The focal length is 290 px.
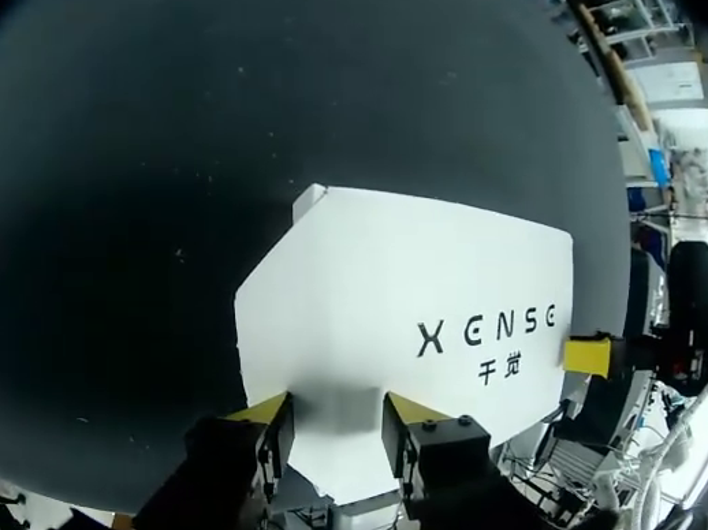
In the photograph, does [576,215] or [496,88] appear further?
[576,215]

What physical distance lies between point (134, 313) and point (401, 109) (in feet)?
0.611

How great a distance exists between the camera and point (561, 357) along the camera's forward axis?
0.169 metres

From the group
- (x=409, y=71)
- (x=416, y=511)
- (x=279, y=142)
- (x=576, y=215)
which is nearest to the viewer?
(x=416, y=511)

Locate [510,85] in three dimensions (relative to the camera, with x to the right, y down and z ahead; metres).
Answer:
(0.155, -0.181, 0.212)

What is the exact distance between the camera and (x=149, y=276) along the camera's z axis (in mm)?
109

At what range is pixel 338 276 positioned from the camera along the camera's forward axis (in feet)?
0.348

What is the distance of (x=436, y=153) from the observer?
17.1cm

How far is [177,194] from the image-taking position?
0.373 ft

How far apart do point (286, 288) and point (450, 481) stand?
87 mm

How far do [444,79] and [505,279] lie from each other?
152 millimetres

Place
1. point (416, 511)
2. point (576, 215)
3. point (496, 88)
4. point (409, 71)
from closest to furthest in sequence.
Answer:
point (416, 511) < point (409, 71) < point (496, 88) < point (576, 215)

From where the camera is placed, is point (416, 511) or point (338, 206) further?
point (338, 206)

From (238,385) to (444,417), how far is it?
99 millimetres

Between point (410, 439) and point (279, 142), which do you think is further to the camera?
point (279, 142)

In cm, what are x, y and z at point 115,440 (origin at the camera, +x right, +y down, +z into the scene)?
(-13.2, 9.3, 9.4)

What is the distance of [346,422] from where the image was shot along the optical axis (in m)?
0.104

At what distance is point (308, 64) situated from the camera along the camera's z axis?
5.39 inches

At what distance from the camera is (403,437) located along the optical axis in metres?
0.077

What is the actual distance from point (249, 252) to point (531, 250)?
0.157 meters

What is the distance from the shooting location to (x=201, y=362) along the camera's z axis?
11.9 centimetres

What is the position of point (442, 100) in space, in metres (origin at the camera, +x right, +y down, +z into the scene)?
(0.063, -0.118, 0.174)

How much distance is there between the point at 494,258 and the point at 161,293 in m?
0.163
